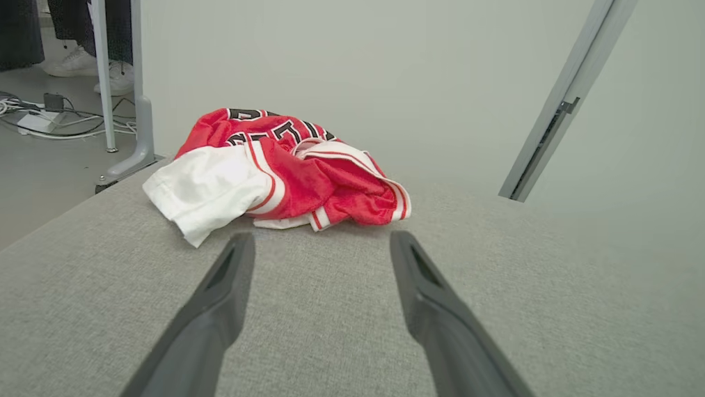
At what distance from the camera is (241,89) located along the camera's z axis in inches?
33.70

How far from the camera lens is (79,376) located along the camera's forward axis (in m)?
0.159

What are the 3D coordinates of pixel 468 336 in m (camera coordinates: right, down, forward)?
(0.023, 0.028, 0.069)

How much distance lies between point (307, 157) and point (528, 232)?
269 mm

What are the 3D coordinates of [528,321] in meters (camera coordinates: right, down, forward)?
(0.135, 0.095, 0.263)

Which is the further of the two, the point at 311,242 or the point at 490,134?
the point at 490,134

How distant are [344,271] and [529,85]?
68.5cm

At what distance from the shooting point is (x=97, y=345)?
0.174 m

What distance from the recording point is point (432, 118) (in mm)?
811

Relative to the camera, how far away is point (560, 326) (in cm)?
26.6

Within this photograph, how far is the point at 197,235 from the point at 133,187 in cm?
13.1

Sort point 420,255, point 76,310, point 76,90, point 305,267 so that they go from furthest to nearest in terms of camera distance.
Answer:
point 76,90
point 305,267
point 76,310
point 420,255

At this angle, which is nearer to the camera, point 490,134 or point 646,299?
point 646,299

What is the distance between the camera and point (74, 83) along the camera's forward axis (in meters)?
1.603

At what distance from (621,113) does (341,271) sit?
78.0 centimetres

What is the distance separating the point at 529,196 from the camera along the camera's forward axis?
84.6 centimetres

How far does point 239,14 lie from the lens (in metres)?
0.783
